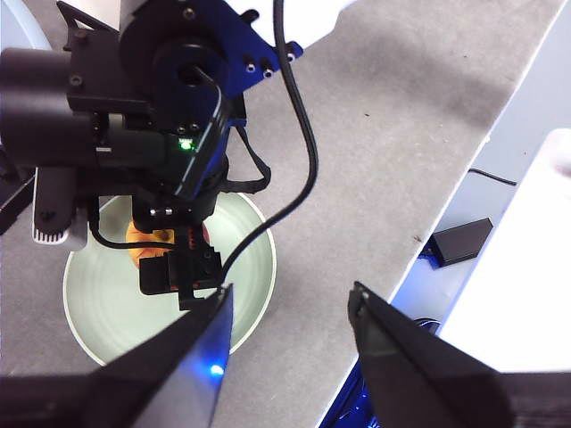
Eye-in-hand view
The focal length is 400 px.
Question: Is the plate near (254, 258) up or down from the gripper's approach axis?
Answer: down

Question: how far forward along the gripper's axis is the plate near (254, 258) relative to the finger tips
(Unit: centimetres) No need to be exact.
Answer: approx. 26 centimetres

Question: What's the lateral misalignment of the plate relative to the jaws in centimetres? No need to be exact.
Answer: left by 4 centimetres

